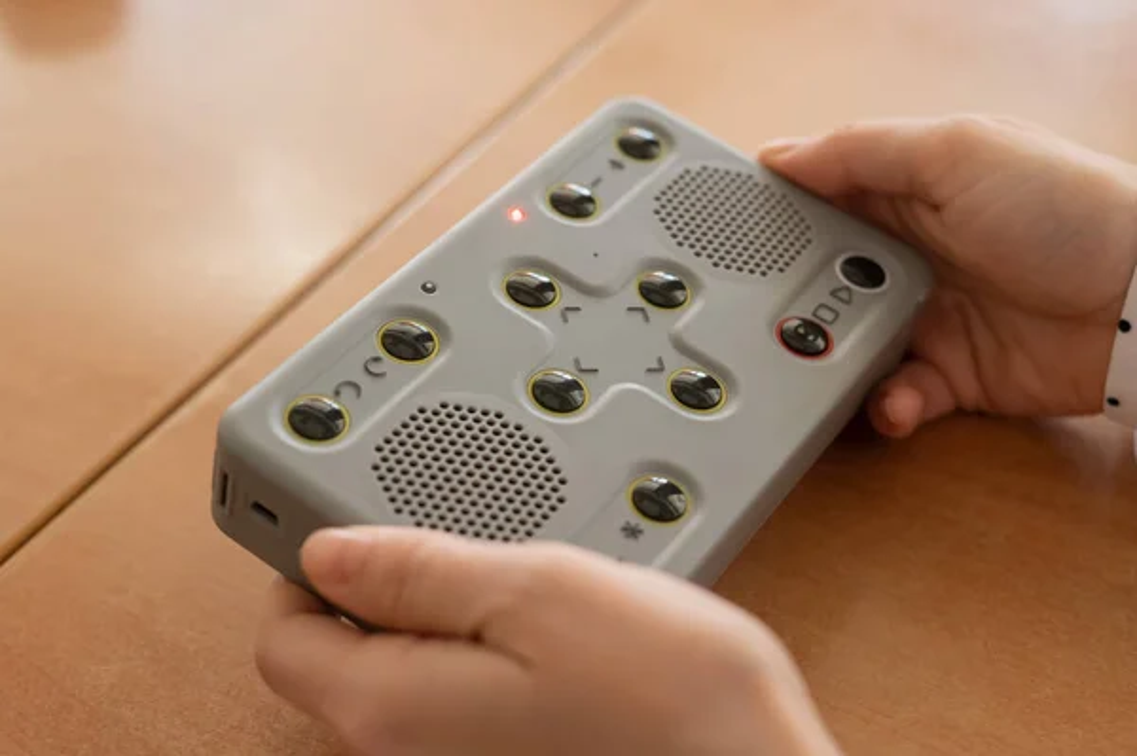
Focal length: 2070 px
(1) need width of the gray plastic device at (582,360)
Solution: 0.106 meters
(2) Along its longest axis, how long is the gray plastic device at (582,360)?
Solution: 0.190 meters
